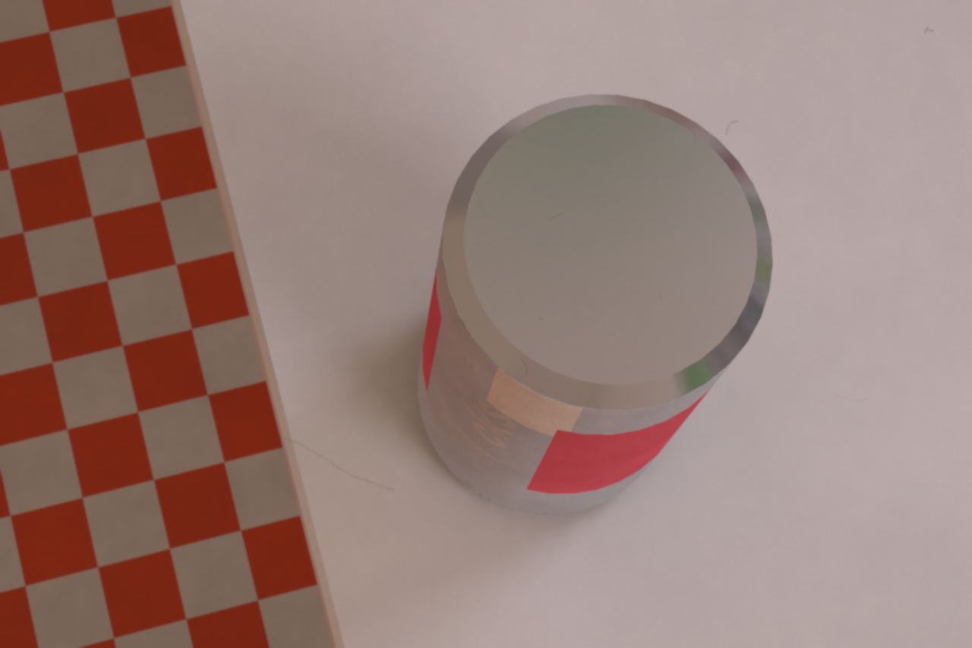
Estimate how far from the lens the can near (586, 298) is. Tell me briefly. 357 millimetres, roughly.
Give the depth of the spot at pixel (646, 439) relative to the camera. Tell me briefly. 393 millimetres, roughly.
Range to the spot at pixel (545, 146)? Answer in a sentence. It's roughly 365 millimetres from the lens.
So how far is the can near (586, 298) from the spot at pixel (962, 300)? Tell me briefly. ~174 millimetres
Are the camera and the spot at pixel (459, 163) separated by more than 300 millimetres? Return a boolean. true
